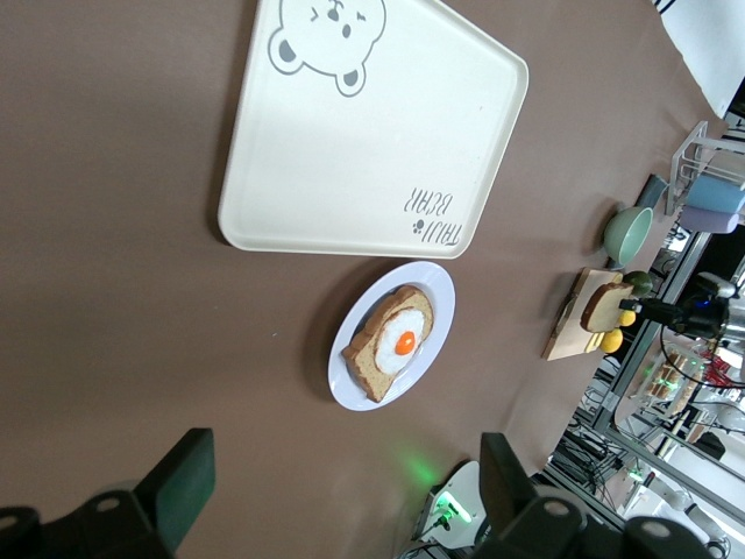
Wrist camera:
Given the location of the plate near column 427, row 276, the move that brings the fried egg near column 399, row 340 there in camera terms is 37 millimeters to the right, 80 millimeters up and 25 millimeters forward.
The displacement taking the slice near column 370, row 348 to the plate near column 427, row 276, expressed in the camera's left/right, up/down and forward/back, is 73 millimeters to the right, 87 millimeters up and 46 millimeters forward.
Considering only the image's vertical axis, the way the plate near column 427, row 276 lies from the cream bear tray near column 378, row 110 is down.
